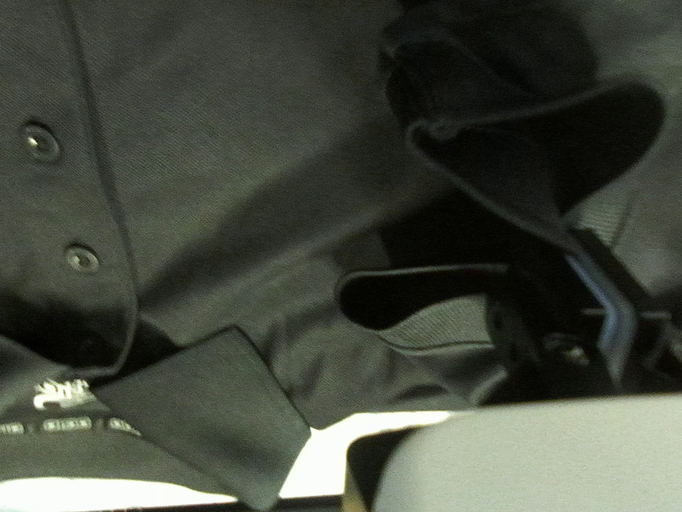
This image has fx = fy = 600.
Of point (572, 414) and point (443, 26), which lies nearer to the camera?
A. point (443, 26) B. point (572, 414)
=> B. point (572, 414)
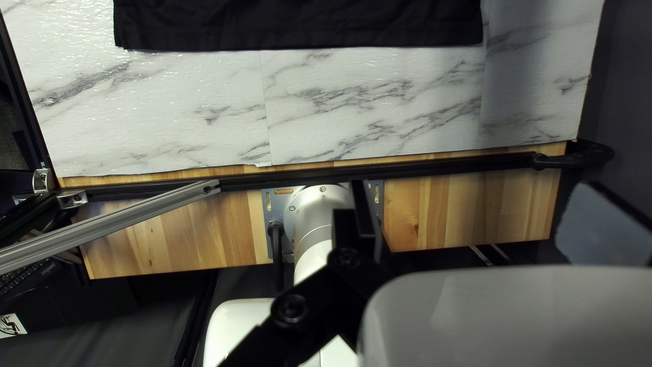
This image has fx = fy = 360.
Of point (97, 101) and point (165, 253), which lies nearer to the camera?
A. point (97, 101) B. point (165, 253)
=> A. point (97, 101)
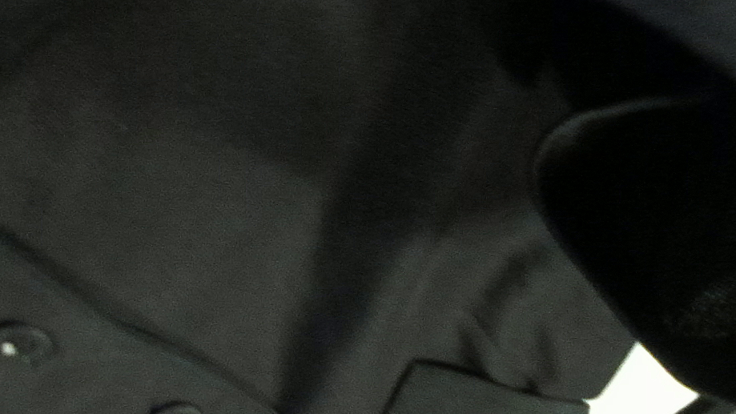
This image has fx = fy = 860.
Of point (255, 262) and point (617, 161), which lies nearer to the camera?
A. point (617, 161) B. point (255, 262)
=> A. point (617, 161)
